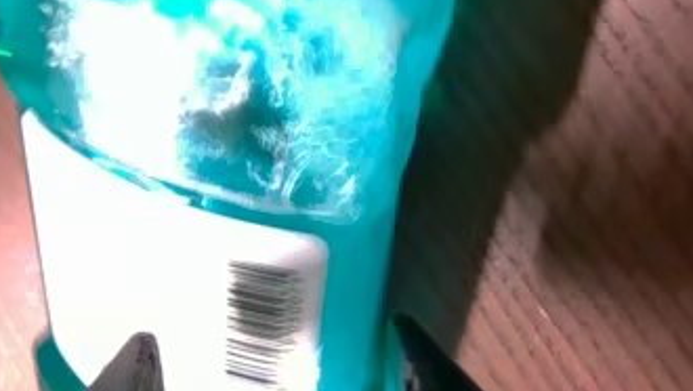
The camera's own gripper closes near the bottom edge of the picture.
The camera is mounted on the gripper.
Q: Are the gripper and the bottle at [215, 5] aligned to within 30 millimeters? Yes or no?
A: No
